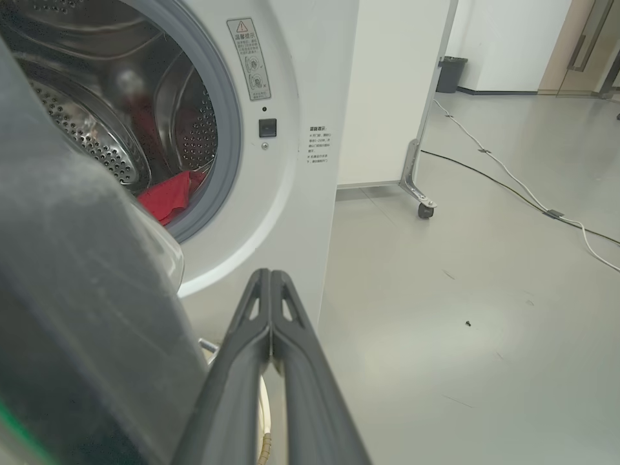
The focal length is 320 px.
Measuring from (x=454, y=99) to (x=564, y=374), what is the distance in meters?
2.930

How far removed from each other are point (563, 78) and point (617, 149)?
73.16 inches

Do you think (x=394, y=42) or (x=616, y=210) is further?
(x=616, y=210)

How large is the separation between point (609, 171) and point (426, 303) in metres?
1.675

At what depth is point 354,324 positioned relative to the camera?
2.437 ft

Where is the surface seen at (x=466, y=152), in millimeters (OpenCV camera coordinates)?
(848, -431, 1828)

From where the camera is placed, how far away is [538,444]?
0.551m

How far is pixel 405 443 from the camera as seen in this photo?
53.0 cm

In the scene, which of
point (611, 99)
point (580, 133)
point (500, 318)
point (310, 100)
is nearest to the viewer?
point (310, 100)

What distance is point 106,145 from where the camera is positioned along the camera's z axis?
603 mm

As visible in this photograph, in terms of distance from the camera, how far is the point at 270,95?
1.183 feet

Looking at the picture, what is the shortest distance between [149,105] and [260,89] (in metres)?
0.384

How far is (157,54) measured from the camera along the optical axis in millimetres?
568

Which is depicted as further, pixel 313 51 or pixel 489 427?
pixel 489 427

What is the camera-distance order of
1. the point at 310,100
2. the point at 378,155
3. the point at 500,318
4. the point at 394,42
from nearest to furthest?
the point at 310,100 → the point at 500,318 → the point at 394,42 → the point at 378,155

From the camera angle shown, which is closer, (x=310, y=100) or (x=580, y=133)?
(x=310, y=100)

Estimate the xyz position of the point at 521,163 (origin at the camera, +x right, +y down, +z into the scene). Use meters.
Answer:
(1.095, -0.358, 1.755)

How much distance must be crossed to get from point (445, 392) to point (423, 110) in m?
0.886

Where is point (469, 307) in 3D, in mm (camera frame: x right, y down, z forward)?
(400, 190, 829)

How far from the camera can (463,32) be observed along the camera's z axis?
303.9 centimetres

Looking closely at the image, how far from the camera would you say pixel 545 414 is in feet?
1.970

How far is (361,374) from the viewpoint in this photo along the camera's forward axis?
0.634 metres

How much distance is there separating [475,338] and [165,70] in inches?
34.20
